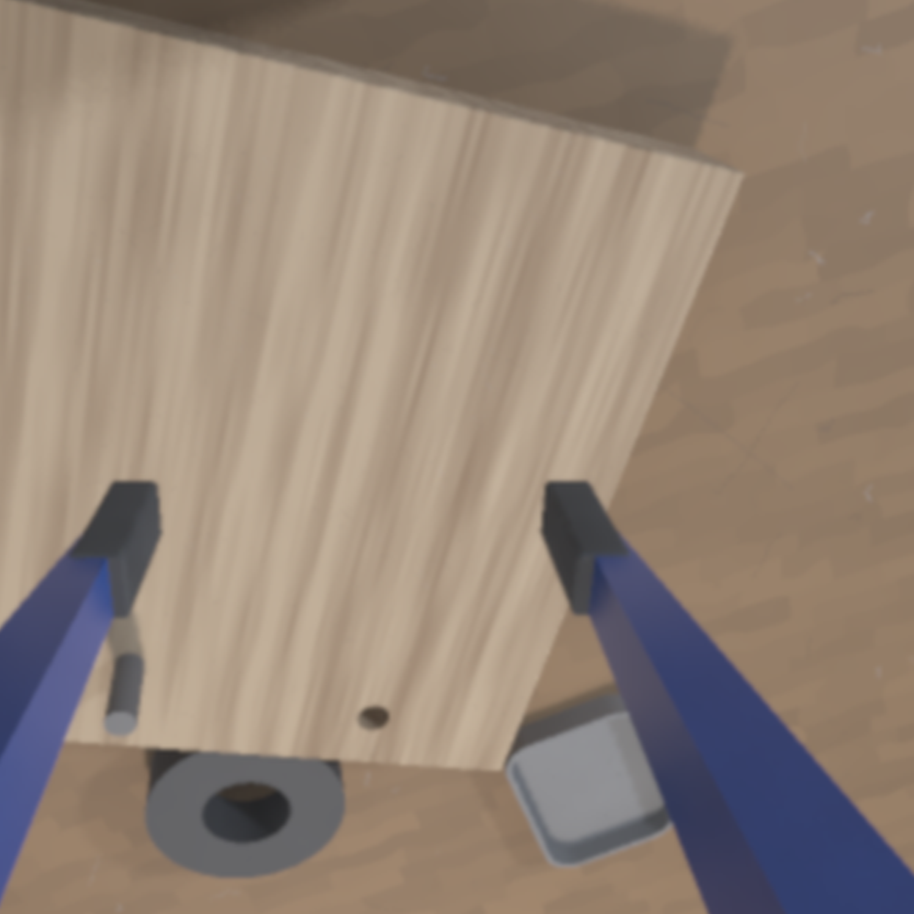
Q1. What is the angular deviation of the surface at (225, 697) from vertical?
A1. 90 degrees

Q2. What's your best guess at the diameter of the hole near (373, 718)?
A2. 1 cm

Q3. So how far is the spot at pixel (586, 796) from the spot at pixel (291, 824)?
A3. 12 cm

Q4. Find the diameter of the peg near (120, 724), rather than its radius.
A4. 1 cm

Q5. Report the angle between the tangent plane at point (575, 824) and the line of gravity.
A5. 90 degrees

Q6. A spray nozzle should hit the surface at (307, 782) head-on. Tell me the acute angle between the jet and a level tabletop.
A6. 90 degrees

